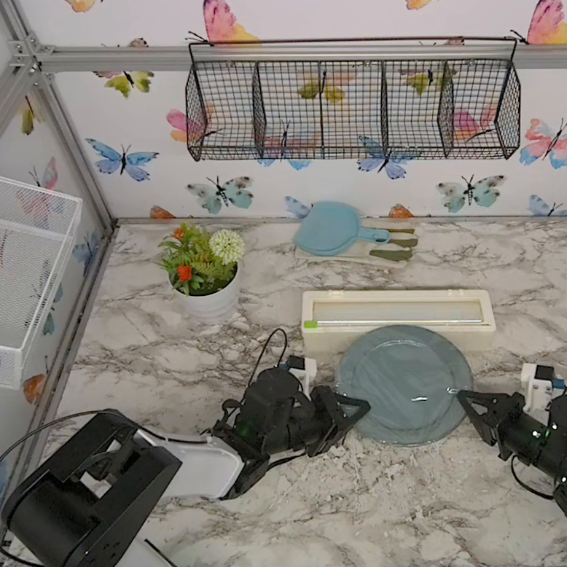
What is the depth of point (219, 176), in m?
1.19
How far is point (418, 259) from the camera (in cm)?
116.6
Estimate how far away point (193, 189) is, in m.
1.21
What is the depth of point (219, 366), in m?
1.00
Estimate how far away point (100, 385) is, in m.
0.98
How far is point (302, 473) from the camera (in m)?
0.88
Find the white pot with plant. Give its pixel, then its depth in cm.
(202, 270), 94.9 cm
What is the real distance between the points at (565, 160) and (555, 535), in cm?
72.8
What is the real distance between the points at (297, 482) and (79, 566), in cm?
47.4
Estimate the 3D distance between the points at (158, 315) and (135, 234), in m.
0.24
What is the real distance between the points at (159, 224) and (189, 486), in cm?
80.1
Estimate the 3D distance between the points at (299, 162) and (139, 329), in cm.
46.5
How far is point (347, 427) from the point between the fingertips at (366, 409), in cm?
7.7
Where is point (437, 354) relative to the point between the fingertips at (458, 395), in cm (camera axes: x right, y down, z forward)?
-2.2, -5.6, 5.6
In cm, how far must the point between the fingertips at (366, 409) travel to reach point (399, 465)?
11.1
